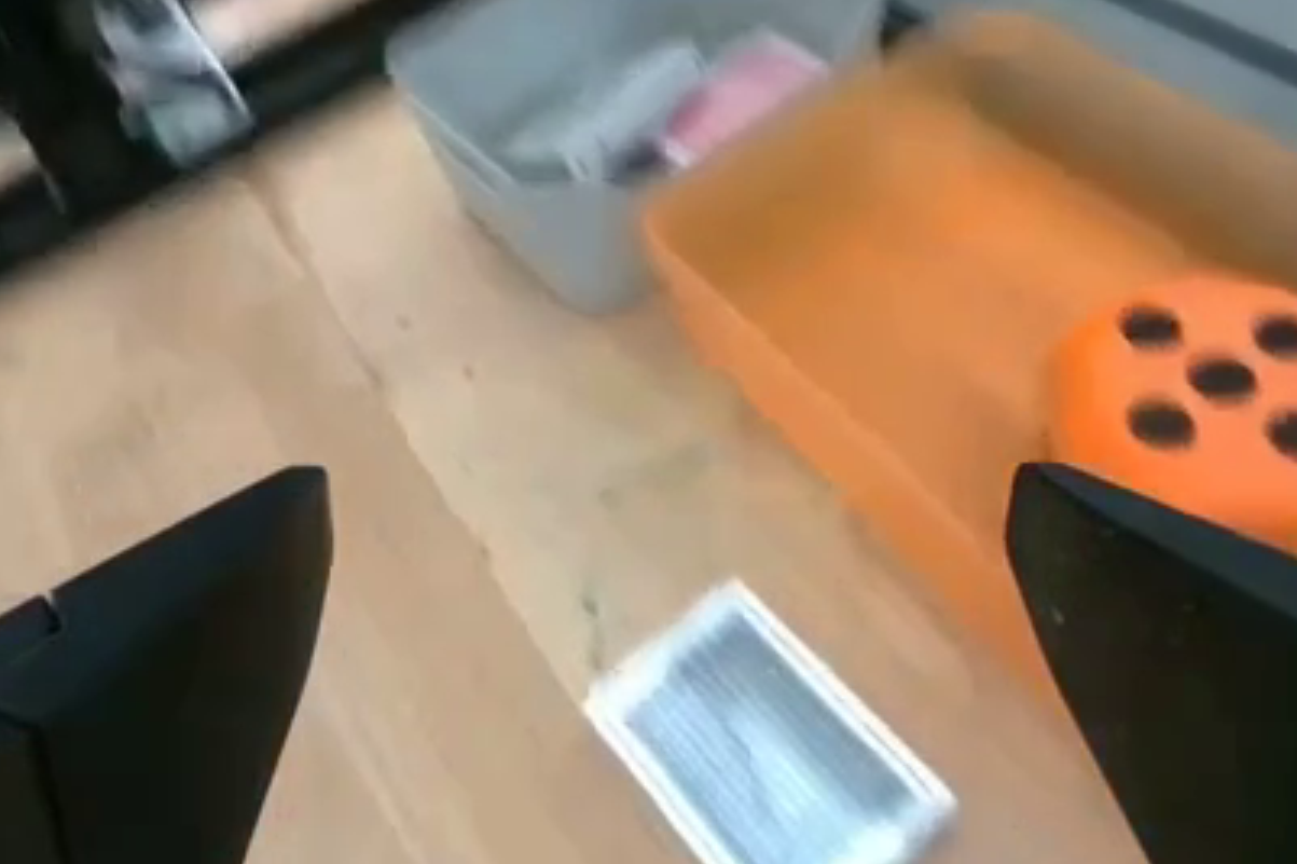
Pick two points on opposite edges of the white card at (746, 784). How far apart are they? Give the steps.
True size ≈ 6.5 cm
Endpoints: (686, 845), (844, 687)
Size in pixels = √((844 - 686)² + (845 - 687)²) = 223 px
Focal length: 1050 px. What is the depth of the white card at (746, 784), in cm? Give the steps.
Depth = focal length × true size / size in pixels = 1050 × 6.5 / 223 = 30.6 cm
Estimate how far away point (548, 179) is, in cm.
50.9
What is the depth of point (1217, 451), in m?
0.27
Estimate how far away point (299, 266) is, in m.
0.52
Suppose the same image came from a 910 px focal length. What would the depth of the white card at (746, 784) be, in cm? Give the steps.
Depth = focal length × true size / size in pixels = 910 × 6.5 / 223 = 26.5 cm
